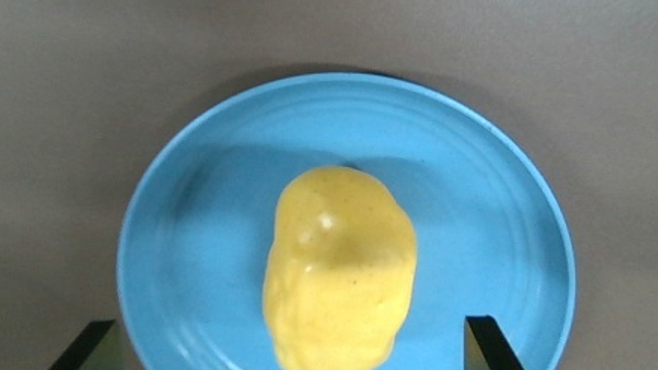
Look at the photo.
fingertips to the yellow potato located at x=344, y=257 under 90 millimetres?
yes
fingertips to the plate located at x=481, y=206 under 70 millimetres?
no
